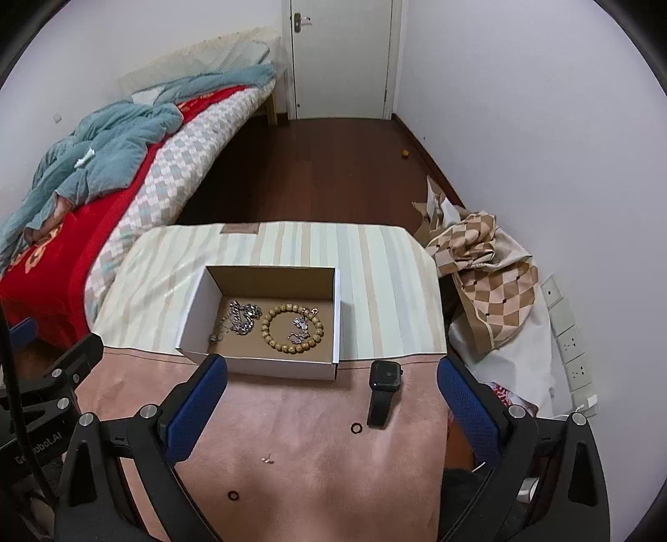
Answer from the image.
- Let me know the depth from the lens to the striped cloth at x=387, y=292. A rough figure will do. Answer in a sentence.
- The range from the camera to the striped cloth at x=387, y=292 is 37 cm.
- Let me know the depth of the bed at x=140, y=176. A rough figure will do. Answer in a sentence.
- The range from the camera to the bed at x=140, y=176 is 54 cm.
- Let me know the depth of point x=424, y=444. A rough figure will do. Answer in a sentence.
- The range from the camera to point x=424, y=444 is 25 cm.
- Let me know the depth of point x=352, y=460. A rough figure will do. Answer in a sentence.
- The range from the camera to point x=352, y=460 is 24 cm.
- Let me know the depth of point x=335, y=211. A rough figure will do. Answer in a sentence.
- The range from the camera to point x=335, y=211 is 118 cm.
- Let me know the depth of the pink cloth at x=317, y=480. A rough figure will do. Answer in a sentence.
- The range from the camera to the pink cloth at x=317, y=480 is 23 cm.
